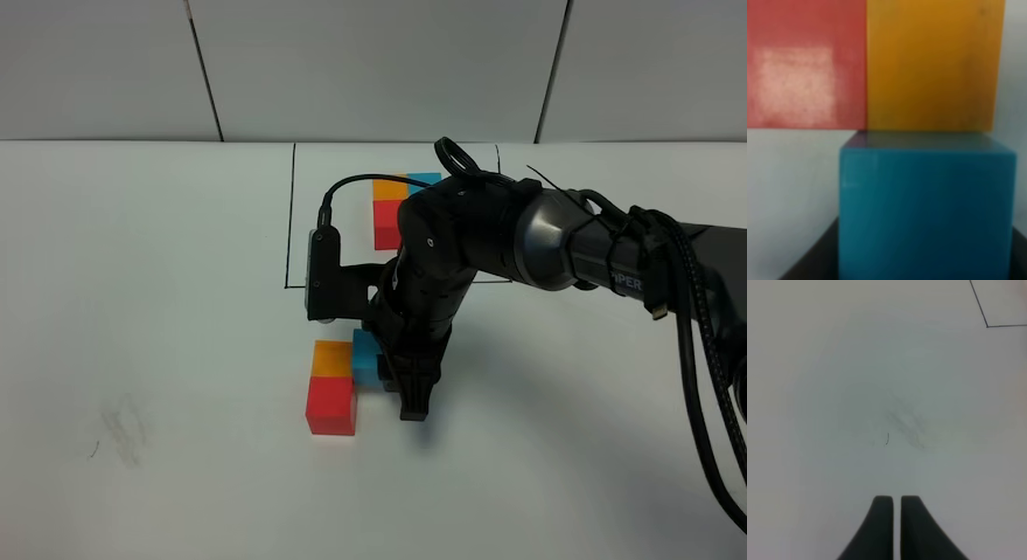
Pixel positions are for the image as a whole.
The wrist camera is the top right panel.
1. Range to point (764, 173)?
The distance from the camera to point (764, 173) is 0.151 m.
2. which of point (760, 116) and point (1007, 116) does the camera see from farther away
Of point (760, 116) and point (1007, 116), the one farther from the camera is point (1007, 116).
3. How far is point (1006, 139) from where the picture was taken?
The camera sees point (1006, 139) at a depth of 0.155 m.
4. Looking at this photo, would you say point (816, 171) is nearer to the camera than point (791, 19)? (yes/no)
no
5. Range to point (791, 232)?
Seen from the camera, point (791, 232) lies at a depth of 0.106 m.
6. If you measured straight from point (791, 19) to point (816, 171) with a ruler, what would you get?
The distance of point (791, 19) from point (816, 171) is about 0.063 m.
